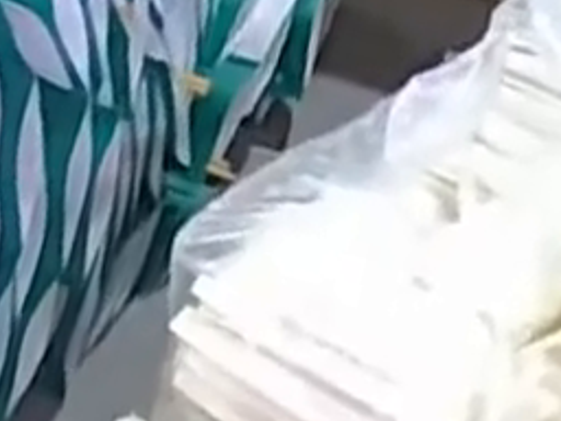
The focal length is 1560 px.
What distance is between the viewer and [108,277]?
2.258 ft

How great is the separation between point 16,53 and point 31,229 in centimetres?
7.3

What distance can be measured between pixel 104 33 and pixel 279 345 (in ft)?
0.584

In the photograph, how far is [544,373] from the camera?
23.15 inches

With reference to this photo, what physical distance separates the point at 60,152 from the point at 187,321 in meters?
0.110

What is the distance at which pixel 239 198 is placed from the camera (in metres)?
0.557

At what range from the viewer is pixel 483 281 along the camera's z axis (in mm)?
585

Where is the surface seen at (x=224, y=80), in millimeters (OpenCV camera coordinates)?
(-28, -64, 770)

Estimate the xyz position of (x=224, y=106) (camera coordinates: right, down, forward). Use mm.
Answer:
(-27, -50, 753)

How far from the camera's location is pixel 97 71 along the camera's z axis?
648 millimetres

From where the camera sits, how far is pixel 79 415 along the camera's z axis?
2.227ft

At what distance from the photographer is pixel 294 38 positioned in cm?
80.6

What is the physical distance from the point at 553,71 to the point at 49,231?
205 millimetres

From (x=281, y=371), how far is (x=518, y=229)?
11.8 centimetres

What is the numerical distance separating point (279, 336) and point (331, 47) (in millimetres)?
420

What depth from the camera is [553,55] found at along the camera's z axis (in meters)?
0.610

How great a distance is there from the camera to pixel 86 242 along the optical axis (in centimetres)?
64.2

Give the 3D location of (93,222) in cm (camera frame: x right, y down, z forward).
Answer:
(-7.7, 0.5, 64.0)
